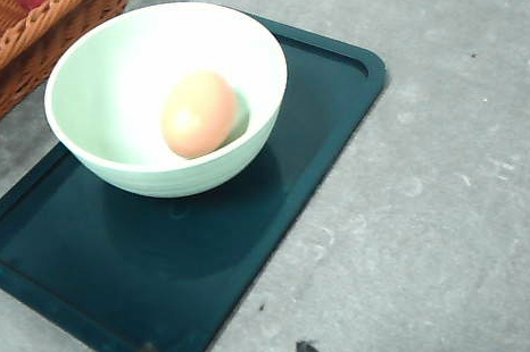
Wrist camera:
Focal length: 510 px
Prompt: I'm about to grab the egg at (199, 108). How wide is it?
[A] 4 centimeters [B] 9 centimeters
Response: A

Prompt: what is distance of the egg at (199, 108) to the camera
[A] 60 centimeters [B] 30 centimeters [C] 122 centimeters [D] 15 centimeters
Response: B

